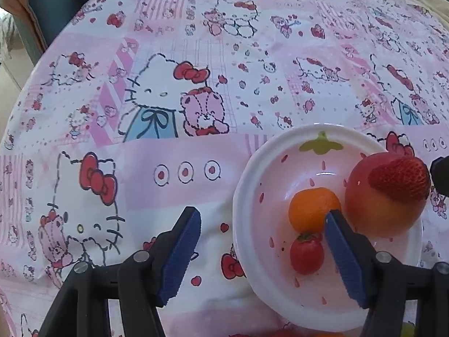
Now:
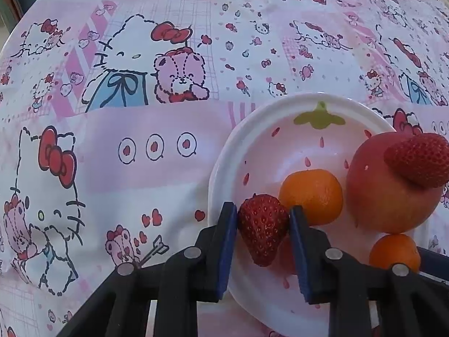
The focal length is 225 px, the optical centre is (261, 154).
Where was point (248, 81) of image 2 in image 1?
[260, 116]
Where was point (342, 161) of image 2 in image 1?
[341, 179]
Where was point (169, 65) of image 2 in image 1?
[193, 103]
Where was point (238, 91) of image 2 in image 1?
[252, 125]
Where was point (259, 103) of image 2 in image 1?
[270, 135]
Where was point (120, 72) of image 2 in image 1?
[152, 108]
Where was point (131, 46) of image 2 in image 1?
[157, 84]
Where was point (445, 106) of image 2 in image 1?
[436, 124]
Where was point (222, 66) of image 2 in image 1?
[238, 103]
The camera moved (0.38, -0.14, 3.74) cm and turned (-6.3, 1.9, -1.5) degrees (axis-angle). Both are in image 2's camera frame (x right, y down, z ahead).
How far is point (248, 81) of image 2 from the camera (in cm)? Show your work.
Match in image 1: (260, 116)
Lens distortion: small
With the camera's turn undone = (260, 116) rotated by (6.3, -1.9, 1.5) degrees = (254, 90)
Shift in y = 90 - 81 = 9 px, too small to triangulate
Estimated depth ≈ 18.2 cm
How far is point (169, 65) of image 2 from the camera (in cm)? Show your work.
Match in image 1: (193, 103)
Lens distortion: too large to triangulate
Estimated depth ≈ 16.2 cm
